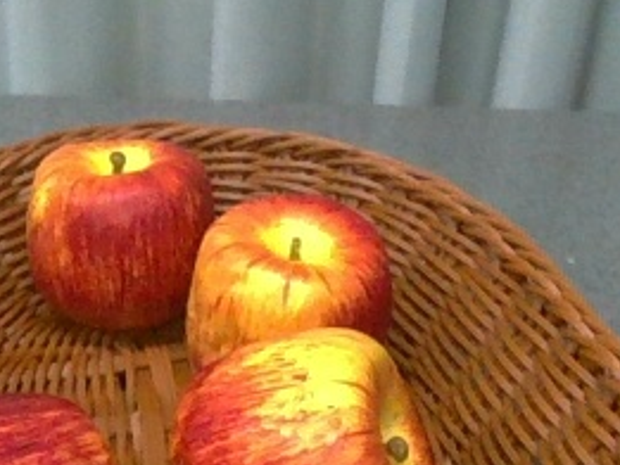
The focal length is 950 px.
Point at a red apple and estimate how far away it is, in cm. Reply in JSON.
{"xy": [122, 209], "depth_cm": 31.7}
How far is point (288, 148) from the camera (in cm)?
38.6
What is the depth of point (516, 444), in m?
0.28
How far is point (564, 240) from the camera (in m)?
0.47
